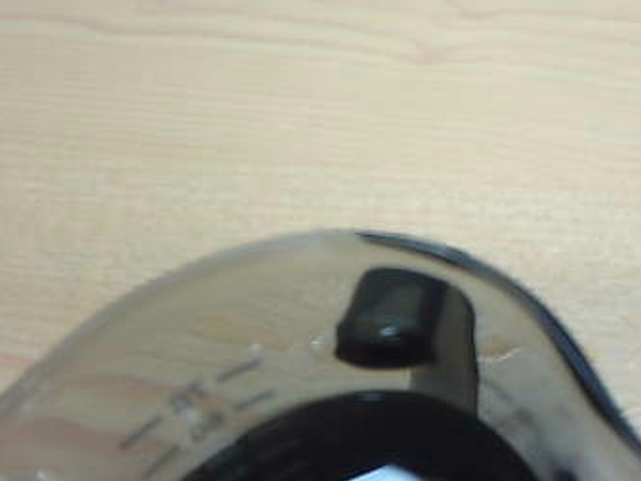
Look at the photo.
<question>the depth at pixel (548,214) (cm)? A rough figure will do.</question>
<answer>17</answer>
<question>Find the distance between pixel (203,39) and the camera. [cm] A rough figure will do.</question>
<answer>27</answer>
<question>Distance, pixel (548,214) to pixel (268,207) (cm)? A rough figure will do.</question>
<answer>6</answer>
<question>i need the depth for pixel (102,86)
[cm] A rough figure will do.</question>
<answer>26</answer>
